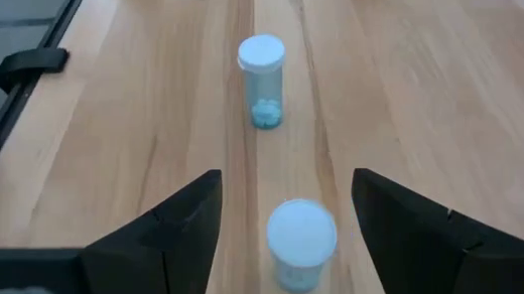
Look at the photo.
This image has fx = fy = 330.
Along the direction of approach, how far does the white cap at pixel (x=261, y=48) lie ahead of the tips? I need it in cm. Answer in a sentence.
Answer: That'd be 9.1 centimeters.
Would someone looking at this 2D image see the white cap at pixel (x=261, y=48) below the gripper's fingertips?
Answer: No.
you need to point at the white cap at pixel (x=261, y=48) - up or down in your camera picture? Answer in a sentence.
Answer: Head up to aim at the white cap at pixel (x=261, y=48).
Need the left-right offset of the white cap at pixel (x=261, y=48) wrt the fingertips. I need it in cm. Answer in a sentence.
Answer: That's 0.7 centimeters to the left.
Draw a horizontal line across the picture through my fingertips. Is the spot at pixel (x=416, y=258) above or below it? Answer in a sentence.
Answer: The spot at pixel (x=416, y=258) appears below the fingertips in the picture.
